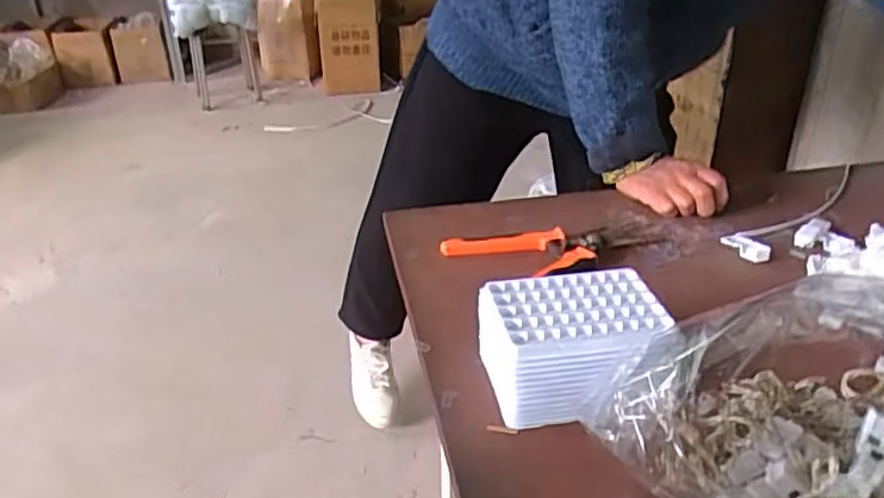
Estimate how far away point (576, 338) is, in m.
0.49
